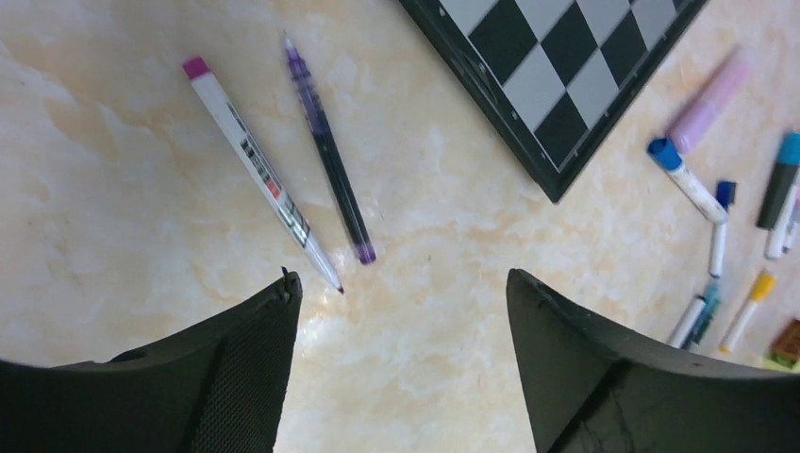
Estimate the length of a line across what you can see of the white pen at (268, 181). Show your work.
True size ≈ 13.1 cm
Opposite edges: (190, 60), (339, 291)
Size in the image = √((339 − 190)² + (291 − 60)²) = 275 px
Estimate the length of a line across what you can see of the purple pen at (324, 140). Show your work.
True size ≈ 12.1 cm
Opposite edges: (286, 36), (369, 263)
Size in the image = √((369 − 286)² + (263 − 36)²) = 242 px
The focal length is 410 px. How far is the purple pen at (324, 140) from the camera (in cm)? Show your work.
Distance = focal length × true size ÷ size in the image = 410 × 12.1 ÷ 242 = 20.5 cm
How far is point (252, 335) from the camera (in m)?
0.10
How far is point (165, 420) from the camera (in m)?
0.07
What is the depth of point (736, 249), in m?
0.45
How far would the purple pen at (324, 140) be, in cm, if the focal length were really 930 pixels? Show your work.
Distance = focal length × true size ÷ size in the image = 930 × 12.1 ÷ 242 = 46.5 cm
